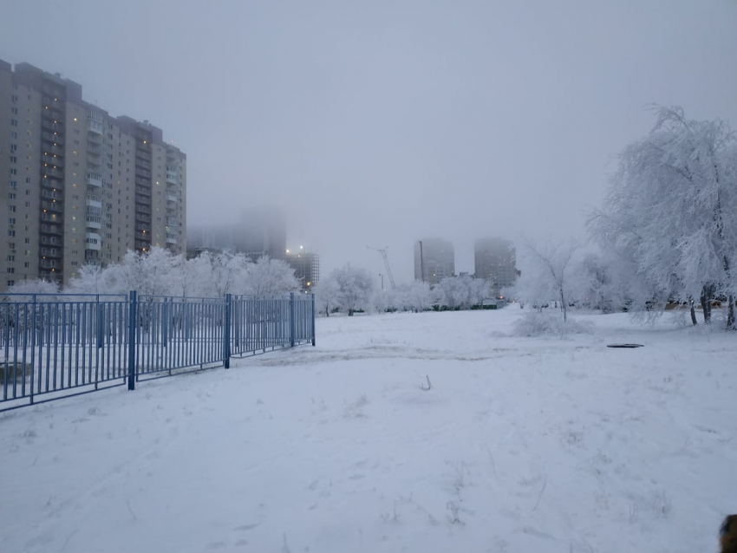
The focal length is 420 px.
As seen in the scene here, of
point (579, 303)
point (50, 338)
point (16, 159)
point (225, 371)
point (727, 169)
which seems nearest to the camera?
point (50, 338)

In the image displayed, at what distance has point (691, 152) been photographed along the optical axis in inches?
656

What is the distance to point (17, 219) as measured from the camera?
65625 mm

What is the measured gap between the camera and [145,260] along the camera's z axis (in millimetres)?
42406

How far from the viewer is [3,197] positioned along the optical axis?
210ft

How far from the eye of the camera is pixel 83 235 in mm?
73562

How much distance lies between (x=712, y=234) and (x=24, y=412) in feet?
69.5

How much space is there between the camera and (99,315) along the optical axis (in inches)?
342

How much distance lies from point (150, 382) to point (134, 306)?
7.12 ft

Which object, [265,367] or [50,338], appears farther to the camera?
[265,367]

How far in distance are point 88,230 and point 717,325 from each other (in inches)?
3430

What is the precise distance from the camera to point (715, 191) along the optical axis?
15.7 meters

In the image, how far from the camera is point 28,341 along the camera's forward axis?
7.60 meters

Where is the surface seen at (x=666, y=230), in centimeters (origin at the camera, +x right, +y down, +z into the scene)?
(1154, -176, 1623)

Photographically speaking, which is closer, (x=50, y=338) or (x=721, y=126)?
(x=50, y=338)

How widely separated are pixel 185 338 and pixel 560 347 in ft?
41.4

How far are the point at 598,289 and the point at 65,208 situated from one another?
80928mm

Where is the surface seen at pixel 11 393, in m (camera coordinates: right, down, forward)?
(-7.44, 2.43, 8.73)

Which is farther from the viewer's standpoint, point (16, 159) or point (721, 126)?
point (16, 159)

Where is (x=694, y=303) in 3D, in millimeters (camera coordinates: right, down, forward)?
(14301, 1200, 18406)

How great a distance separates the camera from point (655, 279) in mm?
17500

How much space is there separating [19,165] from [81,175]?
30.5ft

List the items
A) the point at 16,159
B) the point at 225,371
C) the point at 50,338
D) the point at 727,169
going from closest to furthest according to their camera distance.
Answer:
the point at 50,338, the point at 225,371, the point at 727,169, the point at 16,159
